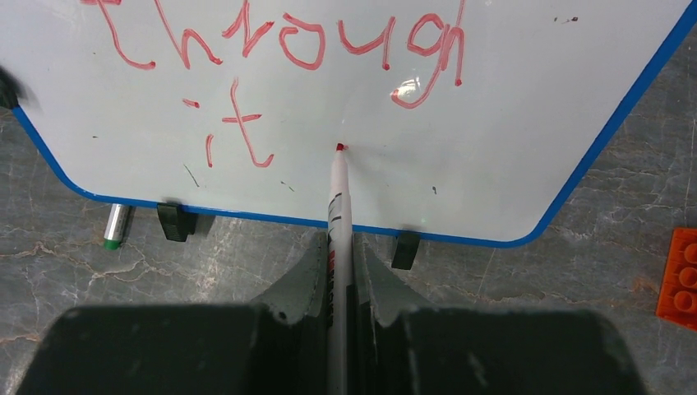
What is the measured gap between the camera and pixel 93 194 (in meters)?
0.230

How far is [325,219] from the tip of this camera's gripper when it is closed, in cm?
7.7

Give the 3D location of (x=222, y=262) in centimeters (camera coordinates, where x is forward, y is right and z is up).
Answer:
(25.3, -8.9, -4.6)

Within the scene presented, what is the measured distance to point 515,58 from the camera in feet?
0.461

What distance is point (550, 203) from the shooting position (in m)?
0.197

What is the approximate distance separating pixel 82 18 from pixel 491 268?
0.266 metres

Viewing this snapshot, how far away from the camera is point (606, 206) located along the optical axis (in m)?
0.246

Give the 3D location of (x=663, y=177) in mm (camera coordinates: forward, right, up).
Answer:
(245, 221, 15)

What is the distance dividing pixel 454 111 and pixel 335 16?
6.6 centimetres

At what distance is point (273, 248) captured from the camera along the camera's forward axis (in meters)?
0.252

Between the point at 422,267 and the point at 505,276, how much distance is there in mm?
59

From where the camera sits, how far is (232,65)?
0.514 feet

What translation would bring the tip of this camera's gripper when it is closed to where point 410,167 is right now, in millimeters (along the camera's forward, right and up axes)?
(40, 35, 34)

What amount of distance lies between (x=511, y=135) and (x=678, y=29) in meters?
0.066

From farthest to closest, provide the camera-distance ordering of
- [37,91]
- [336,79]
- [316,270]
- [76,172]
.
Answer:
[76,172], [37,91], [336,79], [316,270]

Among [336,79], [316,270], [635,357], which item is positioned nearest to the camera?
[316,270]

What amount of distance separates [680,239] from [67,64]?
37.8cm

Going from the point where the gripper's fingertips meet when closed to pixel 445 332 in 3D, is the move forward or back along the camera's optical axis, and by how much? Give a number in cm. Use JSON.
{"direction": "back", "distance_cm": 11.7}

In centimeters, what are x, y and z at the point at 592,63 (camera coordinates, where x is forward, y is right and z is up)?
(13.9, 9.7, 5.3)

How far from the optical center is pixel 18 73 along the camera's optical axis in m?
0.170

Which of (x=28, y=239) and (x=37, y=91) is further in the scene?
(x=28, y=239)

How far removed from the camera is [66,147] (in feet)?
0.667

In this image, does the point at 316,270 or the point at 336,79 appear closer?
the point at 316,270

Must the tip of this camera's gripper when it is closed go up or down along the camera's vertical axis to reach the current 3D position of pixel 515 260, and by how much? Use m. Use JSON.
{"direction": "down", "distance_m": 0.026}

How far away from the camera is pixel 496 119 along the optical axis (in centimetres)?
16.2

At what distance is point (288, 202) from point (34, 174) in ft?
0.649

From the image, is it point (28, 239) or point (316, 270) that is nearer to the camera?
point (316, 270)
